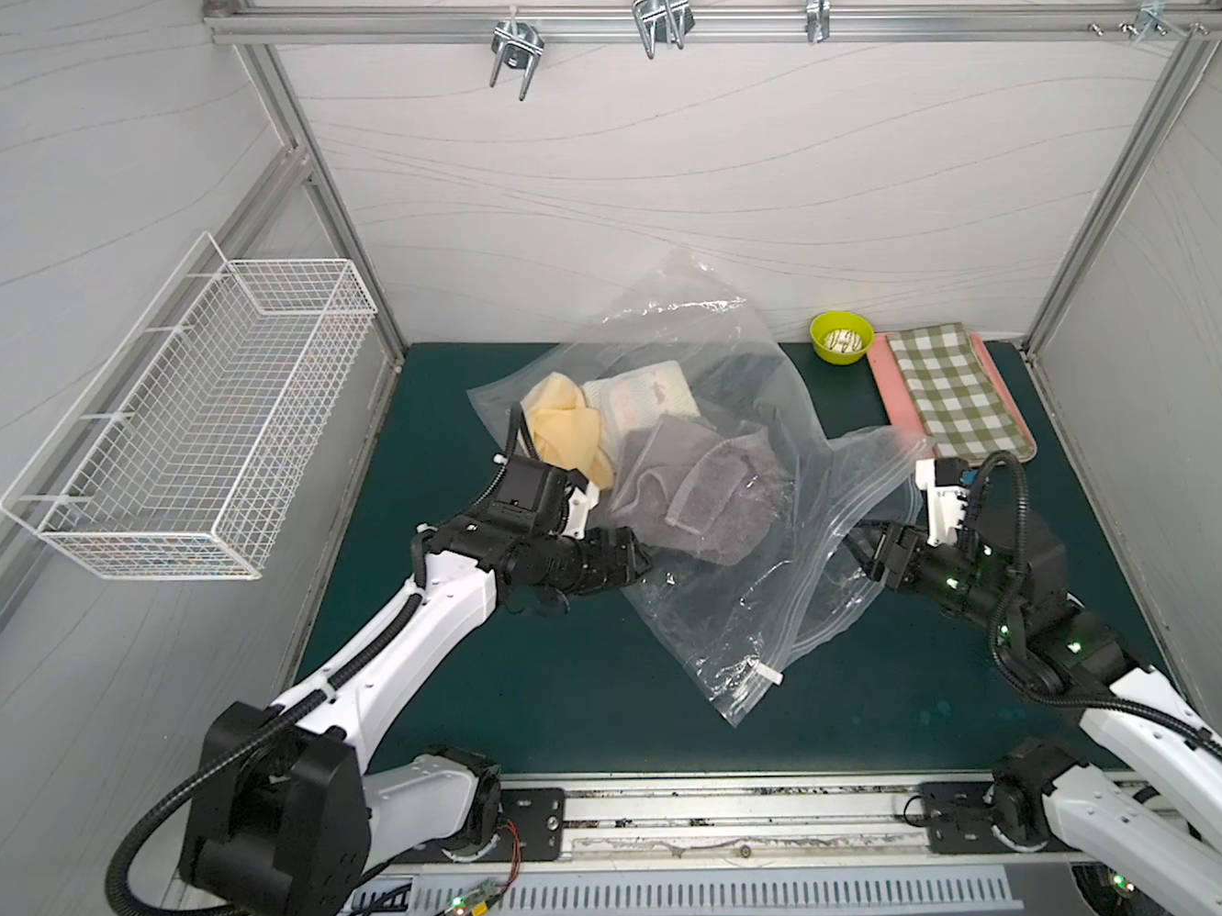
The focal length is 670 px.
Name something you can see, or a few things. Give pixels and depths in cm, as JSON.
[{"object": "green small bowl", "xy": [839, 337], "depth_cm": 121.4}]
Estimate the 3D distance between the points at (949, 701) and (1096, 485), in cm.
49.8
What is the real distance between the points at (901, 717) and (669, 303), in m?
0.74
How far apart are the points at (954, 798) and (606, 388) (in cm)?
74.1
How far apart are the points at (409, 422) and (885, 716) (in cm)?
85.1
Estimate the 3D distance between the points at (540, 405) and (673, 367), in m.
0.23
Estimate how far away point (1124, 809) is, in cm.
59.8
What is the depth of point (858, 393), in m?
1.20
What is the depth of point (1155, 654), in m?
0.89
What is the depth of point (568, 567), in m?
0.72
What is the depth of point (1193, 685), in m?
0.91
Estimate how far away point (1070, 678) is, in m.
0.54
